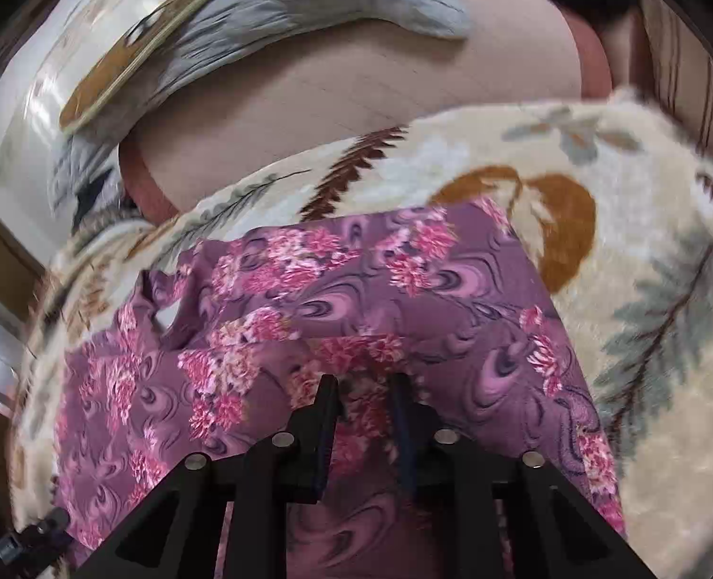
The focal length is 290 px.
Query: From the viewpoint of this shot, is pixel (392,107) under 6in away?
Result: No
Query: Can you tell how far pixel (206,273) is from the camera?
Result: 7.0in, roughly.
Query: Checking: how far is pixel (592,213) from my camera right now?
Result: I'd estimate 5.3in.
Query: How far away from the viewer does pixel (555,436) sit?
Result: Maybe 3.0in.
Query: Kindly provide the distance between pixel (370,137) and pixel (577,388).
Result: roughly 11.6in
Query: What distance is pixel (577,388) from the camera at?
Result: 3.3in from the camera.
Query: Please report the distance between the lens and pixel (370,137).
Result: Its depth is about 11.2in.
